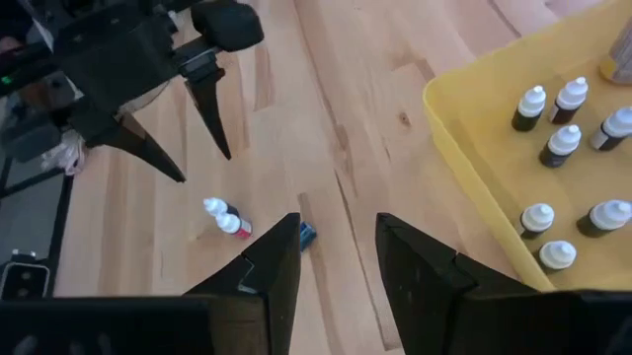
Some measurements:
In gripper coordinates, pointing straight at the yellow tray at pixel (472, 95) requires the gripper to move up.
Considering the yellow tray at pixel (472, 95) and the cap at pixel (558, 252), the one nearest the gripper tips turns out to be the cap.
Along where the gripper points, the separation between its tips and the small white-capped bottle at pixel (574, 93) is 16 cm.
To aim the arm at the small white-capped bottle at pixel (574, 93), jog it 19 cm right and 3 cm up.
